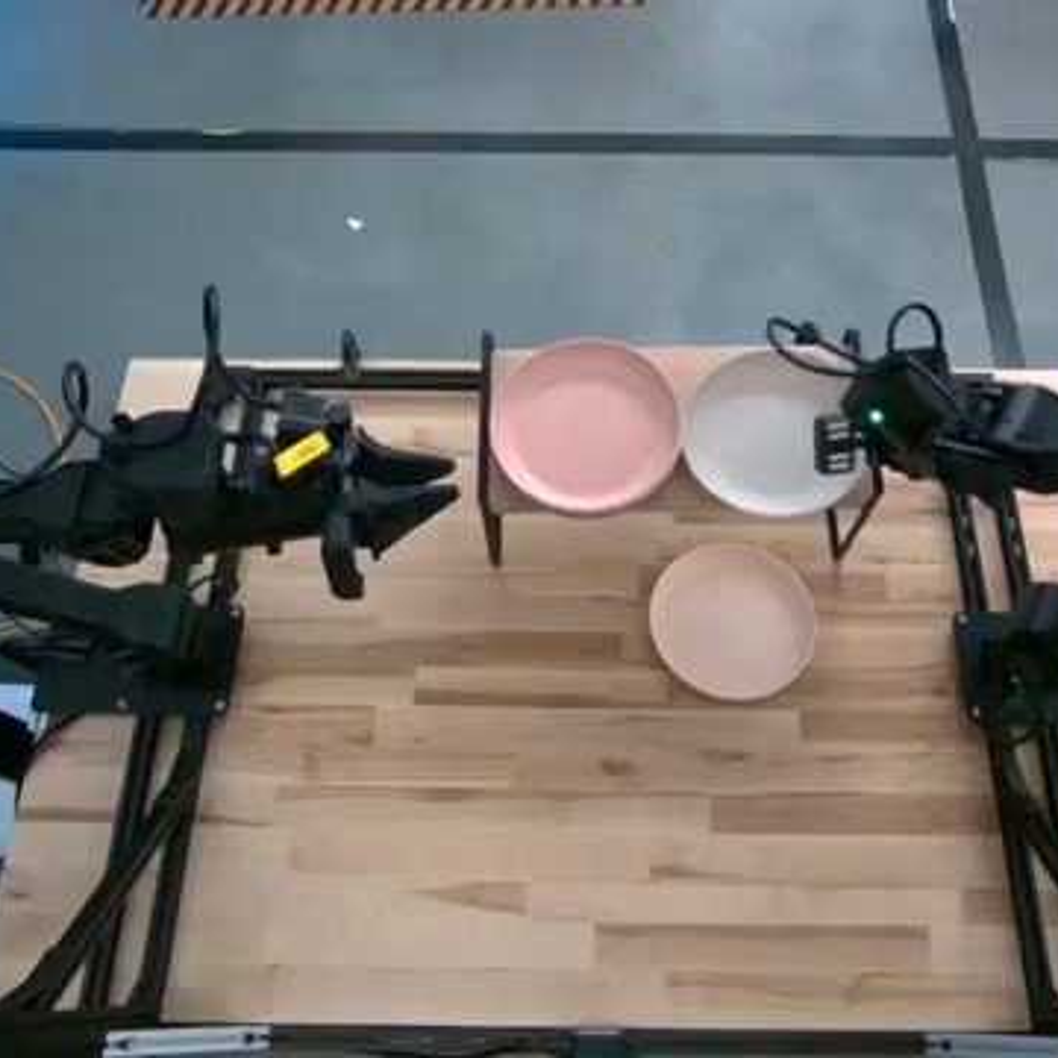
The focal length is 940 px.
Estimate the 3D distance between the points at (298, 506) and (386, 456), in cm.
7.9
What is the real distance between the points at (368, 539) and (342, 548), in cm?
5.3
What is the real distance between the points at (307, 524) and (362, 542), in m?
0.04
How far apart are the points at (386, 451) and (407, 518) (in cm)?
6.2
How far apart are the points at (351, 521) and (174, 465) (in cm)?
11.6
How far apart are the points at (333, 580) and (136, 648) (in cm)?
36.8
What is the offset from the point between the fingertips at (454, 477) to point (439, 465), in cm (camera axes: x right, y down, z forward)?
-1.2, -1.0, 0.8
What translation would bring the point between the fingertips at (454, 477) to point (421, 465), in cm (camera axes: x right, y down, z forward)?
-2.6, -0.9, 0.7
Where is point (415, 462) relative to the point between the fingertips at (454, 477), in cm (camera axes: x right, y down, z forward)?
-3.0, -1.2, 0.5
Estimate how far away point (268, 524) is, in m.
0.68
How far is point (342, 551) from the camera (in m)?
0.62
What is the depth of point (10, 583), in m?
0.82
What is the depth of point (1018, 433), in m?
0.71
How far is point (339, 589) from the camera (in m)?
0.64
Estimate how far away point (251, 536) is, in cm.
68.0
